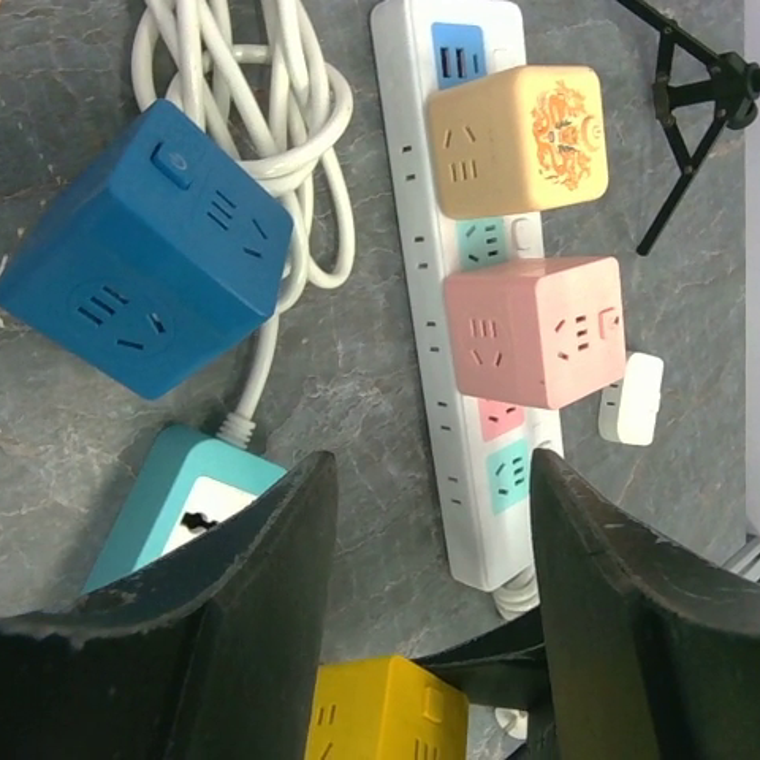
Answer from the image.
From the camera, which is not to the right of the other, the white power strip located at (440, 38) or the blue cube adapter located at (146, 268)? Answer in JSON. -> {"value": "the blue cube adapter"}
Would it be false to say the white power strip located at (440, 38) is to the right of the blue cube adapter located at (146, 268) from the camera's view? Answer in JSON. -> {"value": "no"}
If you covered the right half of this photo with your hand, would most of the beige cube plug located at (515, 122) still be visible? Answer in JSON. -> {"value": "no"}
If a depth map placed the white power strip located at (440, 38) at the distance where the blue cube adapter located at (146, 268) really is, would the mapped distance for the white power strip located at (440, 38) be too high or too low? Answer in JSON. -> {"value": "too low"}
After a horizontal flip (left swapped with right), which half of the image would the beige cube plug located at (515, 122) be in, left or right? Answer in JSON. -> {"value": "left"}
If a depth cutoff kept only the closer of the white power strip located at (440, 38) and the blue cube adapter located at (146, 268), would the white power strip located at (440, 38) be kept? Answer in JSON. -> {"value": "no"}
